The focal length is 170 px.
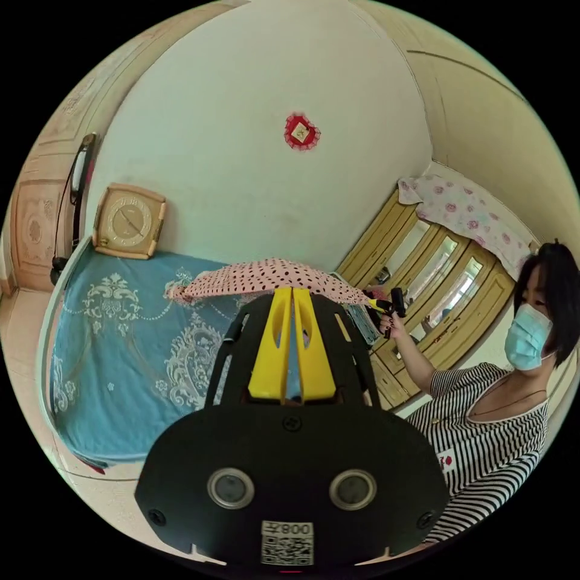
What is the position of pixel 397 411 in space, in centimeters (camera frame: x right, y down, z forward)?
(112.0, 123.0, 132.5)

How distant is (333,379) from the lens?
0.066 m

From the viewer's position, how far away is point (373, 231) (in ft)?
5.700

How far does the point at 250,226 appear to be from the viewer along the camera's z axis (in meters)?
1.033

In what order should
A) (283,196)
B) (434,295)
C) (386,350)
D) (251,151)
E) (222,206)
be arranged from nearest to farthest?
(251,151) → (222,206) → (283,196) → (434,295) → (386,350)

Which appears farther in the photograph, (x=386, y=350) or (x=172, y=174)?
(x=386, y=350)

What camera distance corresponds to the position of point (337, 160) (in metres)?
0.988

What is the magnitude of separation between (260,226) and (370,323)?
992 mm

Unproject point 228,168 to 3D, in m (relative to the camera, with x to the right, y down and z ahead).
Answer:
(-0.328, -0.652, 0.701)

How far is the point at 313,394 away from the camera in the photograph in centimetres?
6.1

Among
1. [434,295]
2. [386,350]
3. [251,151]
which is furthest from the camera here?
[386,350]

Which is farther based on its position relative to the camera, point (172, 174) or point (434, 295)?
point (434, 295)

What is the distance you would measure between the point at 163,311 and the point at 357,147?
163.4cm

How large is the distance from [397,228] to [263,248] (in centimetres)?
144.4

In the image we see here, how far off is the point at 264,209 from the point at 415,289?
5.179 feet

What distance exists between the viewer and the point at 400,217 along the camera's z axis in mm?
1516

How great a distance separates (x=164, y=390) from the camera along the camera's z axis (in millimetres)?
356

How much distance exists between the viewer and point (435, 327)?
128.0cm

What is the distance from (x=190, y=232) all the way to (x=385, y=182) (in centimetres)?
187.0

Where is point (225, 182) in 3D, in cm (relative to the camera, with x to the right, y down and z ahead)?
(-35.3, -59.7, 74.5)

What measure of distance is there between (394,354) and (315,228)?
1500 mm

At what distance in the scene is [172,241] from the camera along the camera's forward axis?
0.786 m

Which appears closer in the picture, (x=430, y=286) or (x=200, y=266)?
(x=200, y=266)
